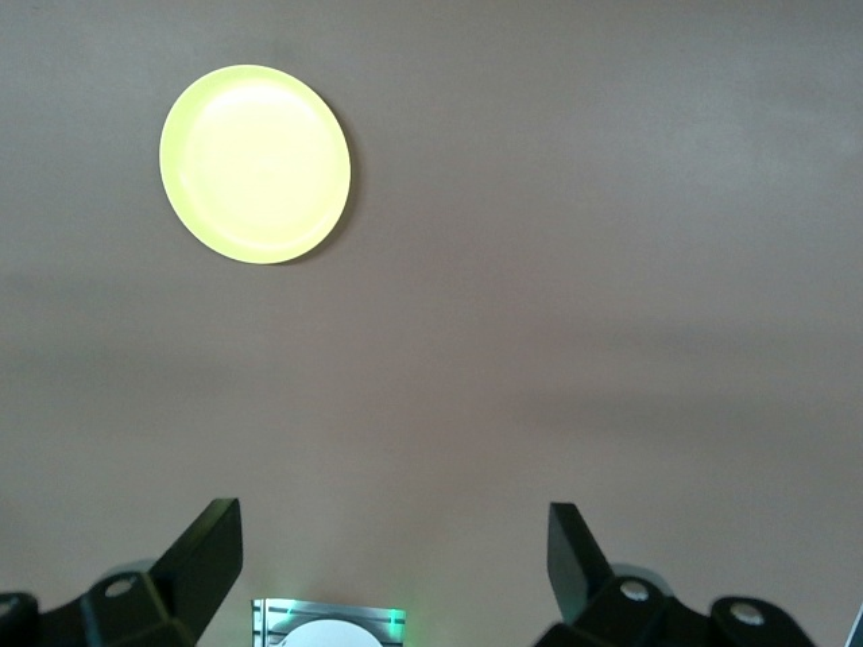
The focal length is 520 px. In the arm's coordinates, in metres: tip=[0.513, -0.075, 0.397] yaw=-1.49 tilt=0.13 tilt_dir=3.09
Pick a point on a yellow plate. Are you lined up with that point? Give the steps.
Yellow plate: at (255, 165)
Where the gripper would land: (426, 291)
Gap right in the picture: about -0.167 m
Gap up in the picture: about 0.130 m
Picture right, in the arm's axes = (cos(yaw), sin(yaw)) = (cos(-1.49), sin(-1.49)) = (0.081, -0.997)
Picture up, in the arm's axes = (-sin(yaw), cos(yaw)) = (0.997, 0.081)
Move = gap right * picture right + gap up * picture up = -0.167 * (0.081, -0.997) + 0.130 * (0.997, 0.081) = (0.116, 0.177) m
New position = tip + move = (0.513, -0.075) + (0.116, 0.177) = (0.629, 0.102) m
Length of the move = sqrt(0.116^2 + 0.177^2) = 0.212 m
Lined up (within 0.02 m)? 0.212 >= 0.02, so no
